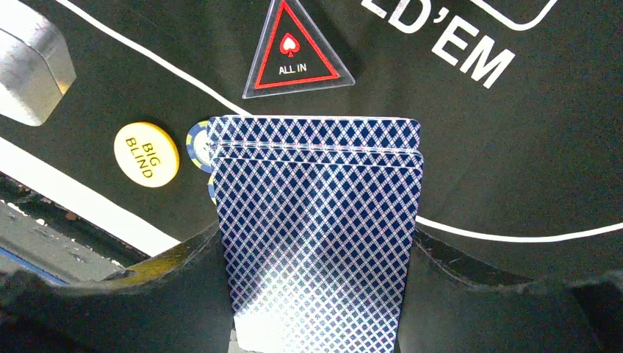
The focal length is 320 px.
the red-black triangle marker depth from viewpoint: 19.1 cm.
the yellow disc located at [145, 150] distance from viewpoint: 23.4 cm.
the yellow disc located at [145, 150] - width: 5.1 cm.
